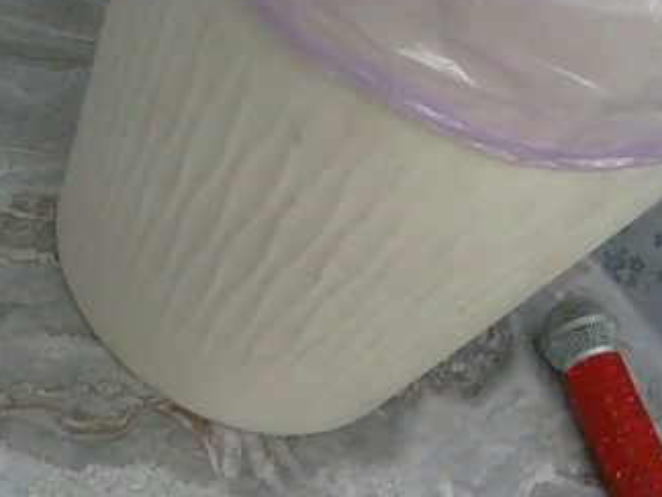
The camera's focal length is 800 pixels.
* **3D distance between pixel column 634, row 475 and pixel column 575, row 97:** 32.8 cm
* **range to the red tube near column 638, row 477:** 46.9 cm
* **Euclidean the red tube near column 638, row 477–pixel column 33, row 232:** 36.9 cm
* **pixel column 577, row 408 camera distance:** 51.0 cm
* **distance from camera to pixel column 137, row 162:** 30.2 cm
